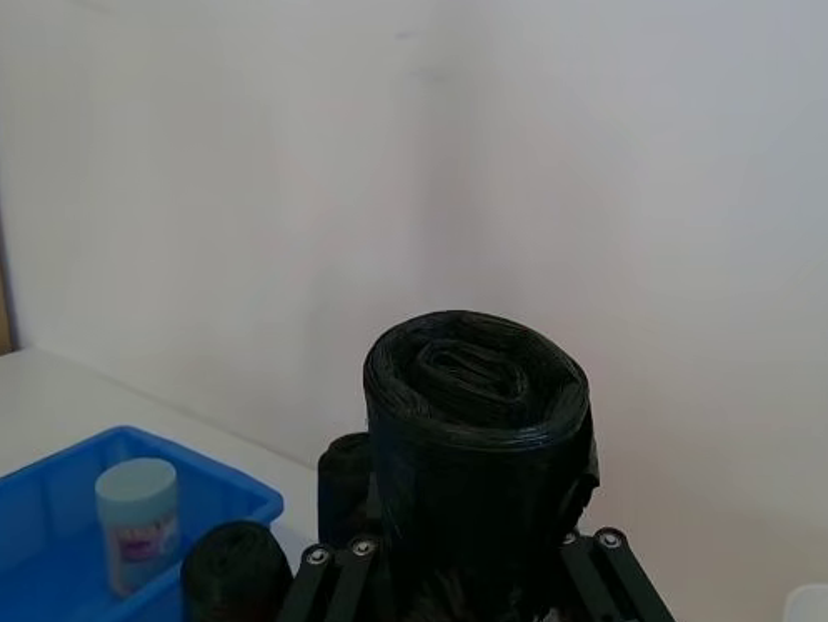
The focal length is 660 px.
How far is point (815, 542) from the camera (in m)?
0.385
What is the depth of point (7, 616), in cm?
41.5
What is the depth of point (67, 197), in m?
0.685
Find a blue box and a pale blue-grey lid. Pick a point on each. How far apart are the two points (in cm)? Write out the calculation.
Blue box: pixel (15, 606), depth ≈ 42.2 cm
Pale blue-grey lid: pixel (134, 489), depth ≈ 41.4 cm
Offset in the image plane ≈ 11.3 cm
Depth offset = 42.2 - 41.4 = 0.8 cm
Distance = sqrt(offset in the image plane^2 + depth offset^2) = sqrt(11.3^2 + 0.8^2) = 11.3 cm
